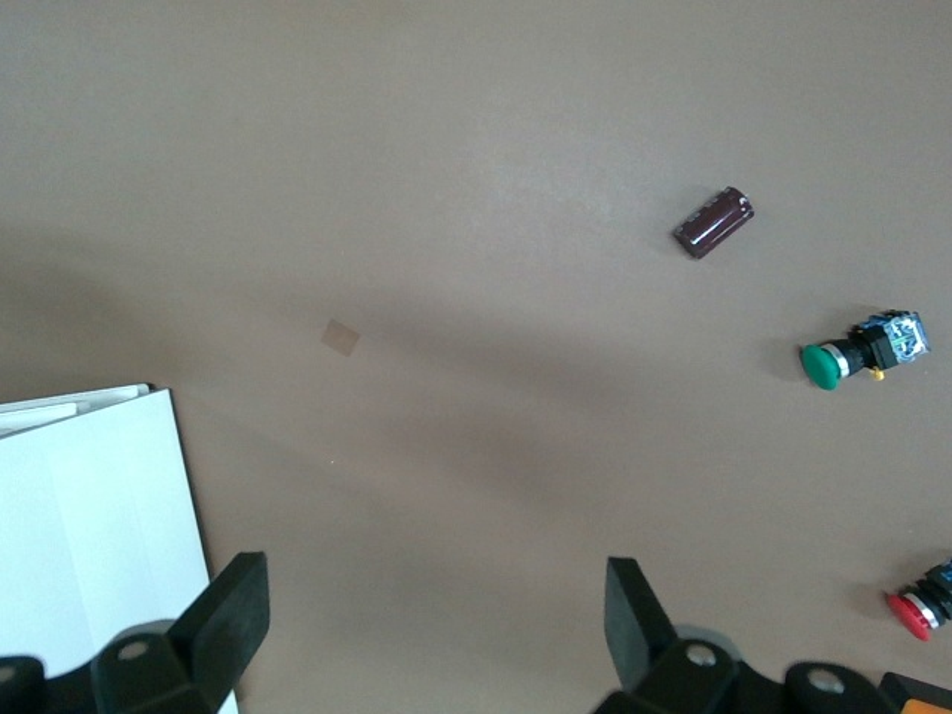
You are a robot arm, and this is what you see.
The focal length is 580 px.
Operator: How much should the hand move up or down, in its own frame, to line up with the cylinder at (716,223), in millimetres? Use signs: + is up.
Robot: 129
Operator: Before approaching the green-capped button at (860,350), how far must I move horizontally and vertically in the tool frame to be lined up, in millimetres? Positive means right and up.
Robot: (303, 35)
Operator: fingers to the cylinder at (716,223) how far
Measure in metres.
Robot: 0.362
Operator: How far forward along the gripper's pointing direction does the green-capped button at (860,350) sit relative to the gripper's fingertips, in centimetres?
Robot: 27.3
